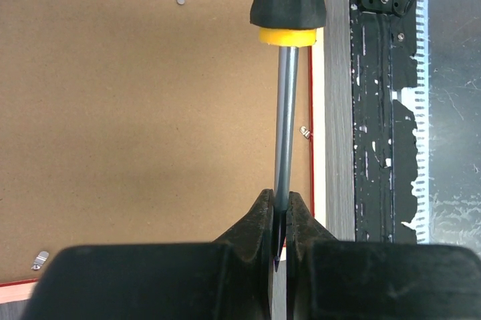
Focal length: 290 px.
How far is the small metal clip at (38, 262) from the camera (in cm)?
29.0
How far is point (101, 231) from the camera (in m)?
0.293
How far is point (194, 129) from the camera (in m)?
0.317
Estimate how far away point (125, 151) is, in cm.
29.6
